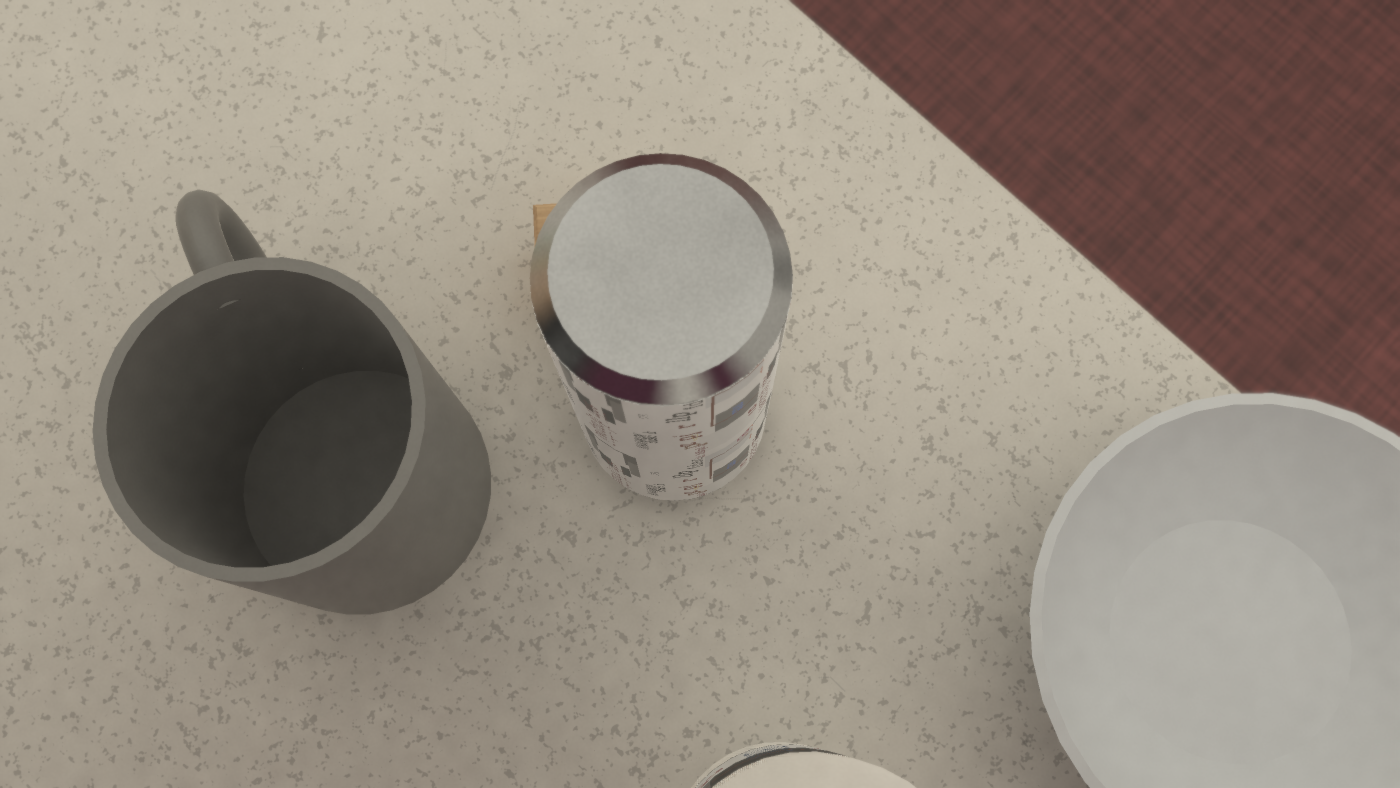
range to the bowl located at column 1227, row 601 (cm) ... 39
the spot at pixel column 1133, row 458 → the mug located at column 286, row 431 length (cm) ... 24
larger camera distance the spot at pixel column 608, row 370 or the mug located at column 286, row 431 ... mug located at column 286, row 431
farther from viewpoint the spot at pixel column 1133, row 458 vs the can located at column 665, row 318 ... spot at pixel column 1133, row 458
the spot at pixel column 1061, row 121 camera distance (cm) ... 116
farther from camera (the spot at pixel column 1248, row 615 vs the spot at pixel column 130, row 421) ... spot at pixel column 1248, row 615
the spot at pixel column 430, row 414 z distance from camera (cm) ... 32
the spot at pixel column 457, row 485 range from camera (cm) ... 35
